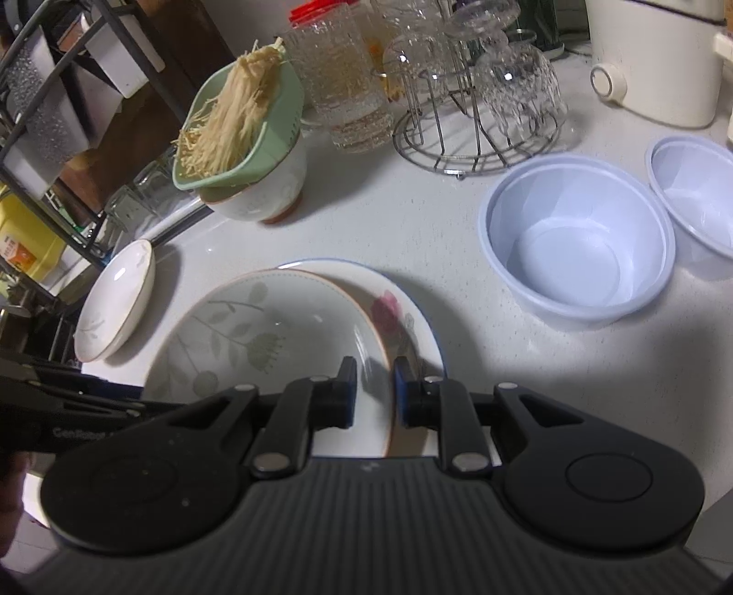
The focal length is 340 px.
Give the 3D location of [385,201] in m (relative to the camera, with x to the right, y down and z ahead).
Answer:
(0.012, -0.070, 0.291)

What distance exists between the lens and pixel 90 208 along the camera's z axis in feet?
1.34

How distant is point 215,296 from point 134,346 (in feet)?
0.72

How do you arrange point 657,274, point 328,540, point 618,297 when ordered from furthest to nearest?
1. point 618,297
2. point 657,274
3. point 328,540

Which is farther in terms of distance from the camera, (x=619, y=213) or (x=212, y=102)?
(x=212, y=102)

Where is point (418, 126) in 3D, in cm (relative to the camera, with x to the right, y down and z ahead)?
(5.0, -16.5, 33.5)

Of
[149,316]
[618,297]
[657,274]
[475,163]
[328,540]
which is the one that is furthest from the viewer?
[149,316]

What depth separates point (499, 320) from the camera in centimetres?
19.6

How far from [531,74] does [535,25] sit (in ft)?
0.78

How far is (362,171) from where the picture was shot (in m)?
0.33

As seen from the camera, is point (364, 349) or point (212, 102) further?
point (212, 102)

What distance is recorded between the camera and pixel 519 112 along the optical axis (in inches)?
8.58

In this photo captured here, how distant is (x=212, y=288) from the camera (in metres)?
0.32

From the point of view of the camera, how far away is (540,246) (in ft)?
0.70

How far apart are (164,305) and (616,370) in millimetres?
419

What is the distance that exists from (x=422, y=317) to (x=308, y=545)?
141 millimetres

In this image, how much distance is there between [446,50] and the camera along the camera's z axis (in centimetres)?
26.9

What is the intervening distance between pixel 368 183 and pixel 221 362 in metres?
0.21

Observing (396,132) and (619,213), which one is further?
(396,132)

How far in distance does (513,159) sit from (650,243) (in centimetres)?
14.7

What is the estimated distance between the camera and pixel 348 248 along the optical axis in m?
0.28

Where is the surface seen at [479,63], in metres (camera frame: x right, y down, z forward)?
(0.081, -0.163, 0.209)

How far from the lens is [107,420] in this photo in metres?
0.11
